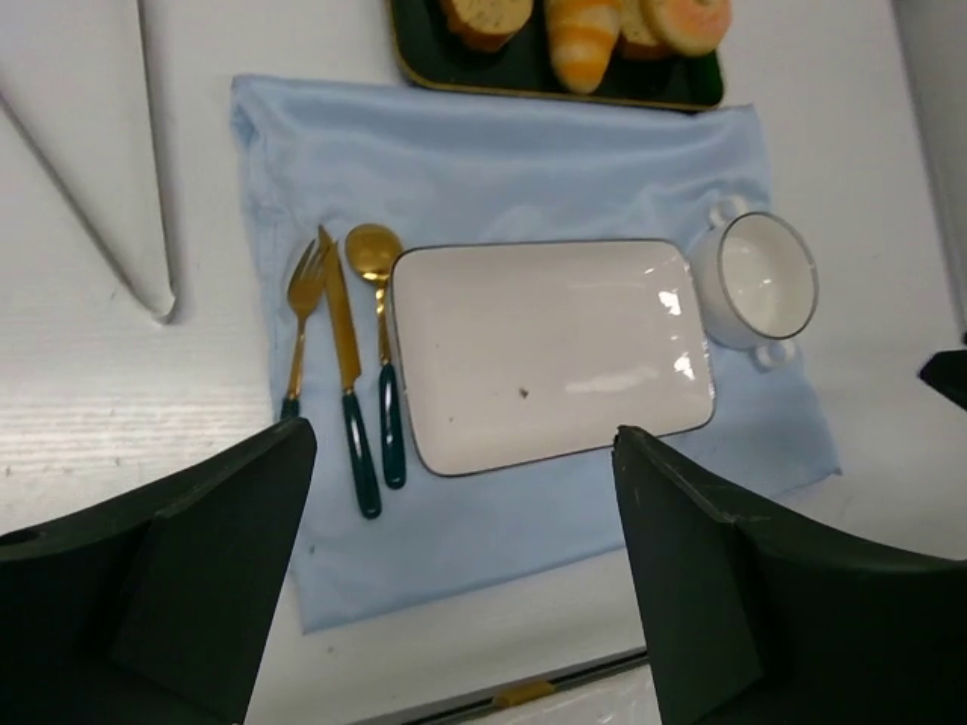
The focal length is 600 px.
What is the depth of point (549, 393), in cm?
43.2
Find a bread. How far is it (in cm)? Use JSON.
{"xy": [485, 23], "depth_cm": 44.7}
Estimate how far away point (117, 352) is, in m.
0.344
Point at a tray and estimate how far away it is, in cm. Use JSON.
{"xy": [434, 61], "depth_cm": 45.2}
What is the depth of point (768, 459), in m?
0.509
